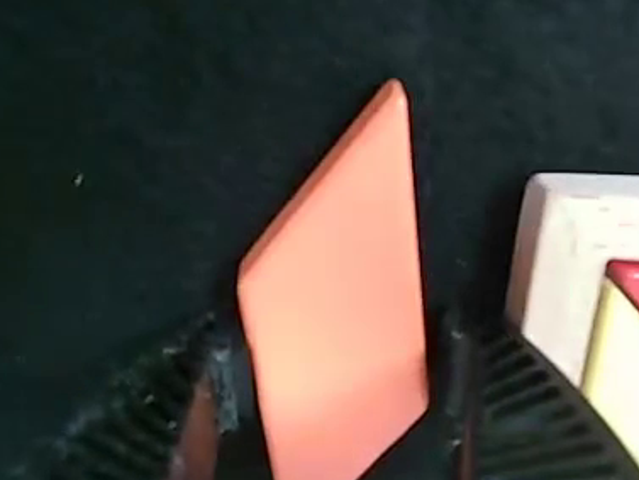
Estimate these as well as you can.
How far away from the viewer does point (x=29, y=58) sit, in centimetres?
10.2 centimetres

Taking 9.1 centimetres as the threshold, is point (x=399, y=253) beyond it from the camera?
yes

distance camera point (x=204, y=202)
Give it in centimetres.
11.3 centimetres

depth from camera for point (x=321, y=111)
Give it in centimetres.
10.8 centimetres

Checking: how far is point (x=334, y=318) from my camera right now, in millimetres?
117 millimetres

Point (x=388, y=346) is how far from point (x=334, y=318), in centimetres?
1.0 centimetres

